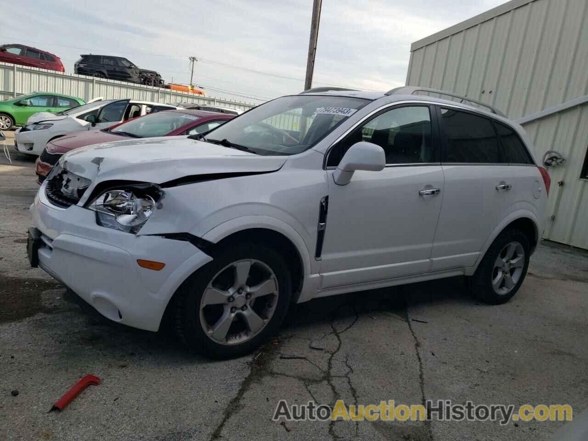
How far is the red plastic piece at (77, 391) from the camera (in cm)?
261.3
